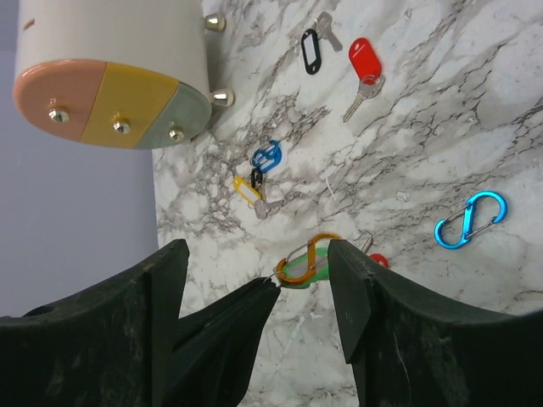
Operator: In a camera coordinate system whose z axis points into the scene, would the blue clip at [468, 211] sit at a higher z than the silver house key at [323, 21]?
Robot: No
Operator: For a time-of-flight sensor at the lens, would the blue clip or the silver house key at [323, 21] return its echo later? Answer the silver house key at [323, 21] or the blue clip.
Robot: The silver house key
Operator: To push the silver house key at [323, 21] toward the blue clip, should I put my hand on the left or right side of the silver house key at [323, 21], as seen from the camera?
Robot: Left
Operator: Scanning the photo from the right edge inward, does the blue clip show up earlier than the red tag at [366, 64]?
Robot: Yes
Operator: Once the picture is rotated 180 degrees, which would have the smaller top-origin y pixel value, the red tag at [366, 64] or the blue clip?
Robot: The blue clip
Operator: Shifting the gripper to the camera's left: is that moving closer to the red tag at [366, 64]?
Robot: No
